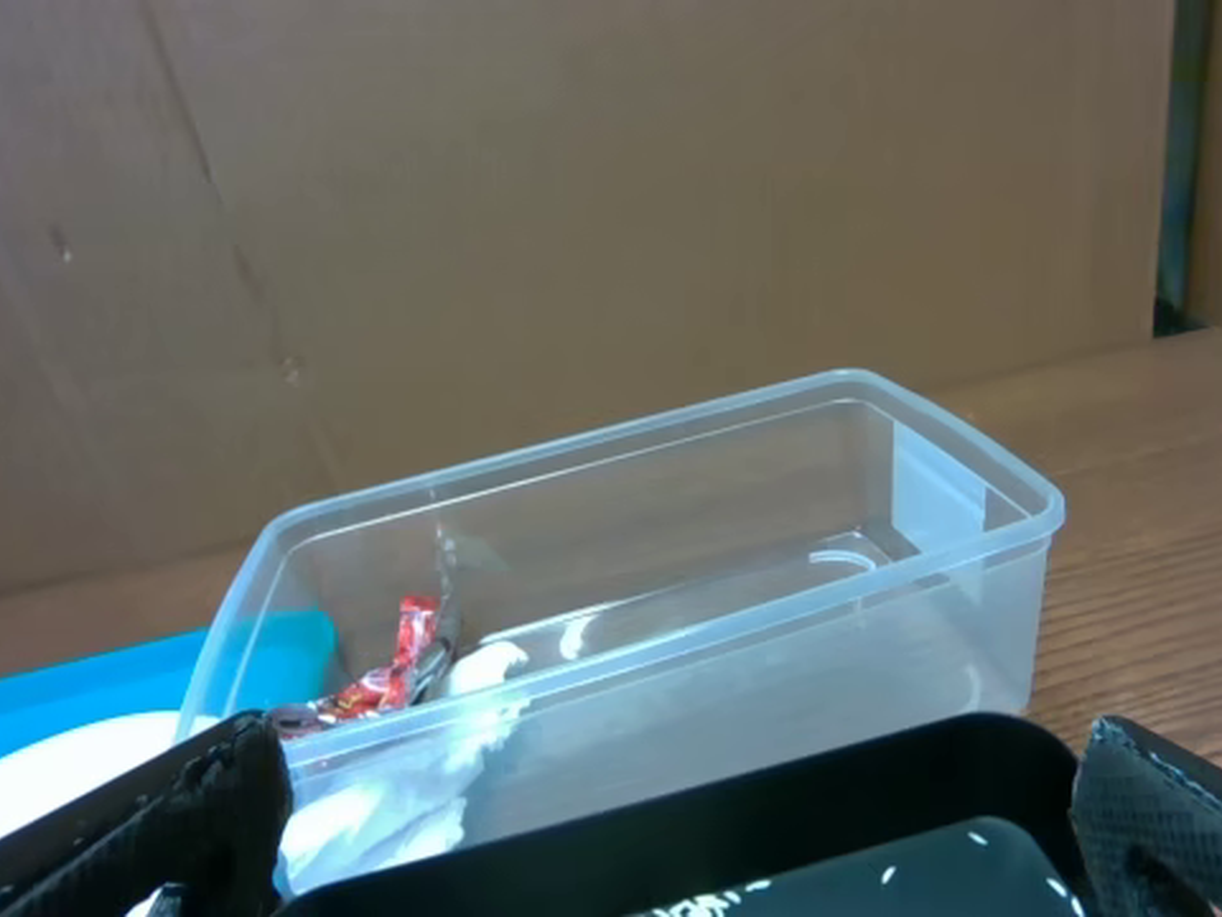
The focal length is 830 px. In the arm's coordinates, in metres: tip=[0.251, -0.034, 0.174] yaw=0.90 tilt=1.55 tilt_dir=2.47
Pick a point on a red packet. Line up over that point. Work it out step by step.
Red packet: pixel (413, 645)
Where the gripper would land: below the picture
Error right in the picture: about -0.152 m
Error up in the picture: about 0.237 m
Picture right, in the arm's axes = (cos(yaw), sin(yaw)) = (cos(0.90), sin(0.90)) = (0.622, 0.783)
Picture up, in the arm's axes = (-sin(yaw), cos(yaw)) = (-0.783, 0.622)
Move = error right * picture right + error up * picture up = -0.152 * (0.622, 0.783) + 0.237 * (-0.783, 0.622) = (-0.280, 0.028) m
Target = tip + move = (0.251, -0.034) + (-0.280, 0.028) = (-0.029, -0.006) m
Distance to move = sqrt((-0.280)^2 + 0.028^2) = 0.281 m
Lined up before moving (within 0.02 m)? 0.281 >= 0.02, so no
